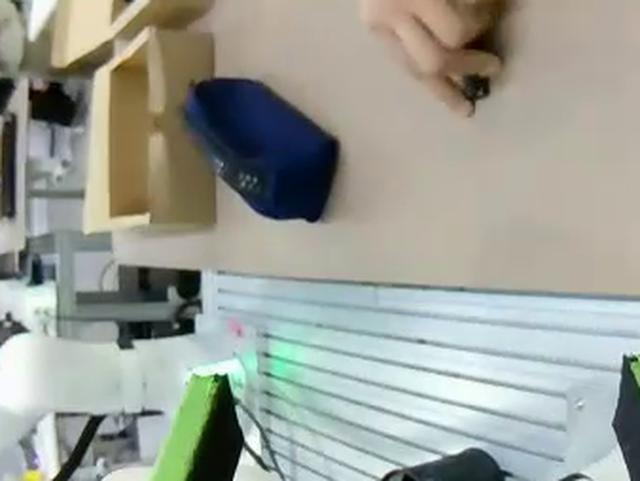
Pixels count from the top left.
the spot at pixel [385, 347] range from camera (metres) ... 0.787
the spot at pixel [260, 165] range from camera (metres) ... 0.584
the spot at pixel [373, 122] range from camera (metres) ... 0.570
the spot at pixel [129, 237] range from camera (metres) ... 1.088
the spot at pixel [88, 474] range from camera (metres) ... 2.451
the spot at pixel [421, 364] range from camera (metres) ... 0.736
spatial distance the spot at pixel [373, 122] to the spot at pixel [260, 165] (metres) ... 0.103
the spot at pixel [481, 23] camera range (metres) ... 0.438
